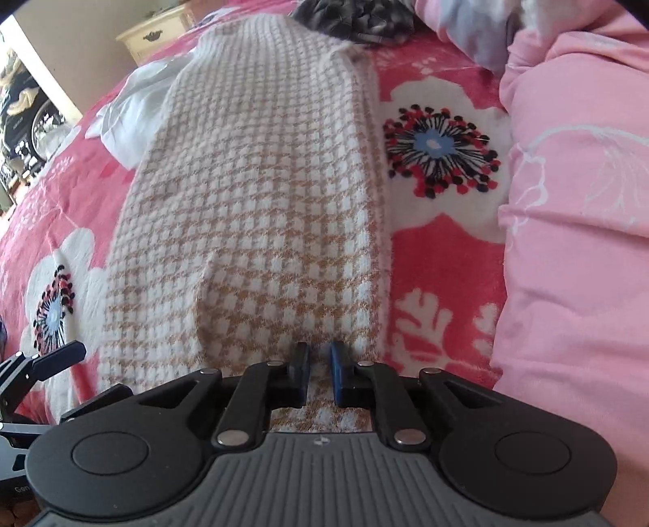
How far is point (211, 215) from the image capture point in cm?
19.2

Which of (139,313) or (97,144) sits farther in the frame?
(97,144)

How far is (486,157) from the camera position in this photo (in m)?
0.226

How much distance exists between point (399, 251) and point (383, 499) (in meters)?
0.171

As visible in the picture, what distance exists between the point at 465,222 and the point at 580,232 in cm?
11.5

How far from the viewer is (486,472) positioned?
0.043 metres

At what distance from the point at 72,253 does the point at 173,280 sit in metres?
0.241

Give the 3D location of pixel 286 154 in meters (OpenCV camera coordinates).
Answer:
(-0.025, -0.089, 0.206)

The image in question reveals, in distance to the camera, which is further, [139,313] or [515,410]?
[139,313]

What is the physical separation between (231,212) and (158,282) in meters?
0.067

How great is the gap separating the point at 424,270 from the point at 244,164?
0.475 ft

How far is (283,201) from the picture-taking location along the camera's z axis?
185 millimetres

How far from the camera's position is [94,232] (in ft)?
0.932

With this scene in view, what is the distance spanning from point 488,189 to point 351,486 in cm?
23.6

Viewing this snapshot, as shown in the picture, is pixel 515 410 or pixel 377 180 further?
pixel 377 180

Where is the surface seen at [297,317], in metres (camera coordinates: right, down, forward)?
(-0.013, 0.021, 0.157)

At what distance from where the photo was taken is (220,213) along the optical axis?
191 millimetres

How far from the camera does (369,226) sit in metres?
0.169

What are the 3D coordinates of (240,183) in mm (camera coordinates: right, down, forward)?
(-56, -65, 197)

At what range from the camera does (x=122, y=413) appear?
0.187 ft

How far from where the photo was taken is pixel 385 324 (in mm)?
163

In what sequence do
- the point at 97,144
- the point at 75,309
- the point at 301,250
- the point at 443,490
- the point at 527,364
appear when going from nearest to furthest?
the point at 443,490
the point at 527,364
the point at 301,250
the point at 75,309
the point at 97,144

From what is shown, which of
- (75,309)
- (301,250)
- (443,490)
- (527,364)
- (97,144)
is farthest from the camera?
(97,144)
